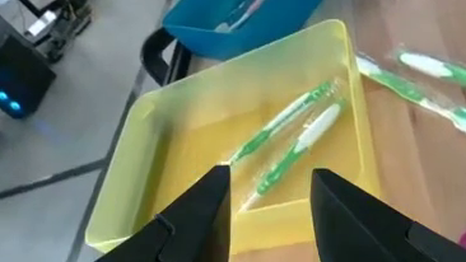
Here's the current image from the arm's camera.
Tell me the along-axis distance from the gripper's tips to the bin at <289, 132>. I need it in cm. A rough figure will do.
28 centimetres.
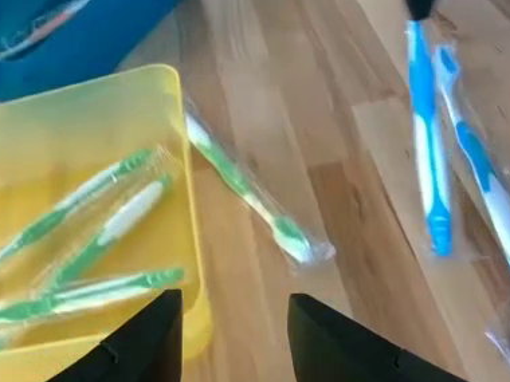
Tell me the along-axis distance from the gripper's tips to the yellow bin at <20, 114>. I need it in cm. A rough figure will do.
22 centimetres.
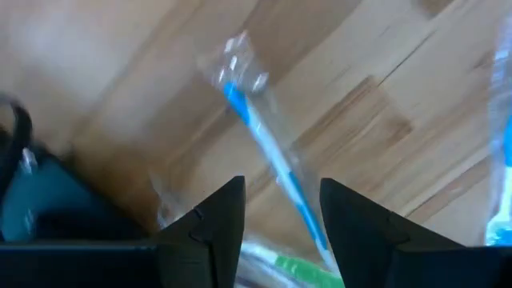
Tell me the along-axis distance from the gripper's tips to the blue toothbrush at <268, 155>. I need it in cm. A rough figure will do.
5 centimetres.
